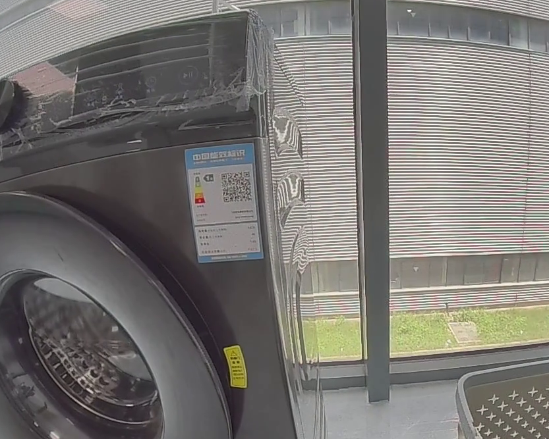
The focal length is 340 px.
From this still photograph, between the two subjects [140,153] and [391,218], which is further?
[391,218]

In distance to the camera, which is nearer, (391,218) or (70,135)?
(70,135)

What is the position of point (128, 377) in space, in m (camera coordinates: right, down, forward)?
(-0.226, 0.219, 0.471)

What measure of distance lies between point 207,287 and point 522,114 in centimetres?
99.2

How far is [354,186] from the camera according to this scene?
36.66 inches

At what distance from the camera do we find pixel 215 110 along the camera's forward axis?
314 mm

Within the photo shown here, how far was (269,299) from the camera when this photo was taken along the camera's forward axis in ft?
1.121

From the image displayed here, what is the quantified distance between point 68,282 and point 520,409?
70.6cm

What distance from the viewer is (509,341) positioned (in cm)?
93.8

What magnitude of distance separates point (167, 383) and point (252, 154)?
25.3 cm

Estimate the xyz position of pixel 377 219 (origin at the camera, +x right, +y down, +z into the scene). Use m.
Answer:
(0.245, -0.004, 0.807)

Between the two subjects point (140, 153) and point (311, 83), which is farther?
point (311, 83)

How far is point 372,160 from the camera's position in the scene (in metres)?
0.790

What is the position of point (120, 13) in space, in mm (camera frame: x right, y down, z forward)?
(-491, -629, 992)

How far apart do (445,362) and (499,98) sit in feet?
2.795

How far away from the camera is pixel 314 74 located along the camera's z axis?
91.5cm

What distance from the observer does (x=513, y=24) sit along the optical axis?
78.7 centimetres

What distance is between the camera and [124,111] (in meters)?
0.323

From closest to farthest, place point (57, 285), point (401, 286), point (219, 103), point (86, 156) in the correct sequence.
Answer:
point (219, 103) < point (86, 156) < point (57, 285) < point (401, 286)

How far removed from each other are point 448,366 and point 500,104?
83.5 cm

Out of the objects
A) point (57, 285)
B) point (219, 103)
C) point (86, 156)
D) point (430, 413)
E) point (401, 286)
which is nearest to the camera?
point (219, 103)

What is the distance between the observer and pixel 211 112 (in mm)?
315

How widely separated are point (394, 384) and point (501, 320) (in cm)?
43.2
